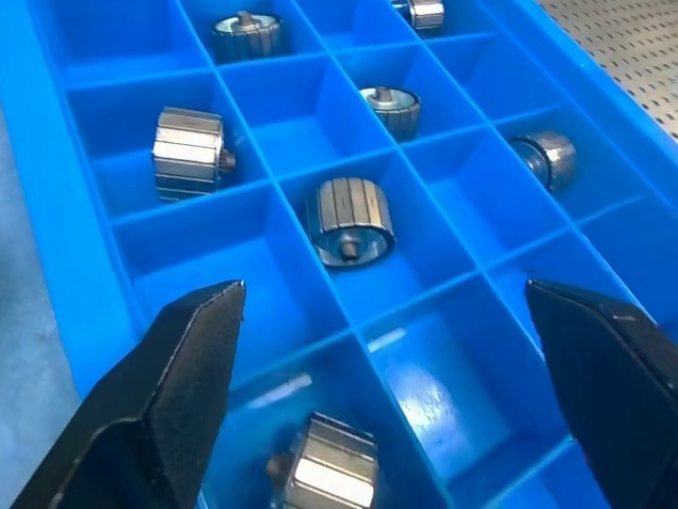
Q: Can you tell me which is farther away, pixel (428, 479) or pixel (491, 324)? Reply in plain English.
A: Pixel (491, 324) lies farther out.
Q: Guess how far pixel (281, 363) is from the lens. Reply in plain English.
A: Close to 0.121 meters.
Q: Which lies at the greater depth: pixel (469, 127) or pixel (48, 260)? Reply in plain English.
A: That would be pixel (469, 127).
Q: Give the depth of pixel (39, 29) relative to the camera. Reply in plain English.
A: Roughly 0.135 meters from the viewpoint.
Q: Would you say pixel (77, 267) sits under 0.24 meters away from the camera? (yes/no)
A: yes
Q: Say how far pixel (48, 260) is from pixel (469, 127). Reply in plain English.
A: Roughly 0.161 meters.
